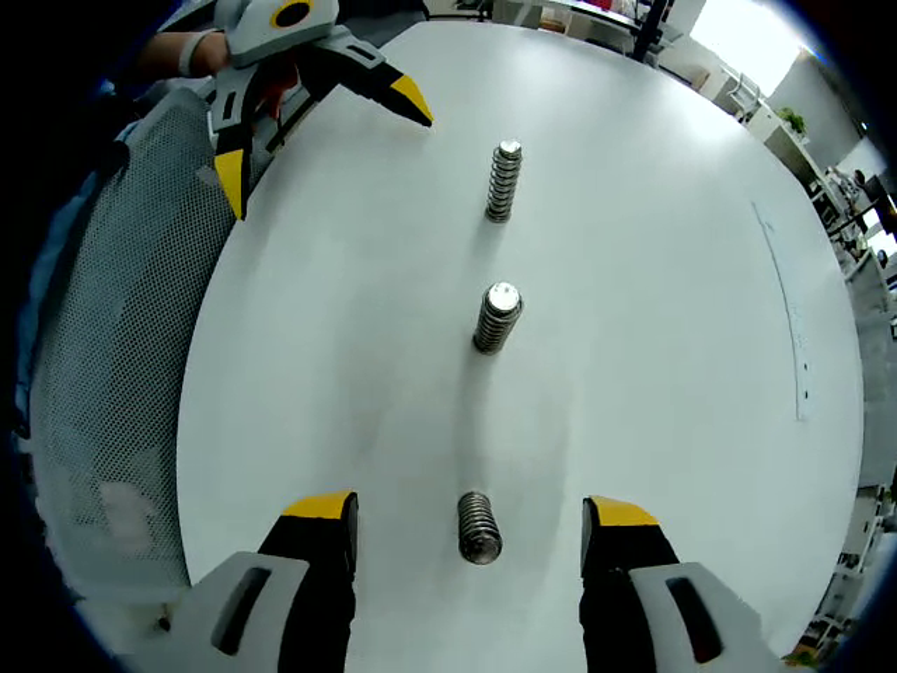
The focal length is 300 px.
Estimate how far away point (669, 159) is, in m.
0.217
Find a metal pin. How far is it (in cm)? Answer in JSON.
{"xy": [502, 302], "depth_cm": 10.9}
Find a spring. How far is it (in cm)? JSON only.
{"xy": [509, 153], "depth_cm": 12.6}
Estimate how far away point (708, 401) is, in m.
0.161
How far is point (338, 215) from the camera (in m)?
0.183
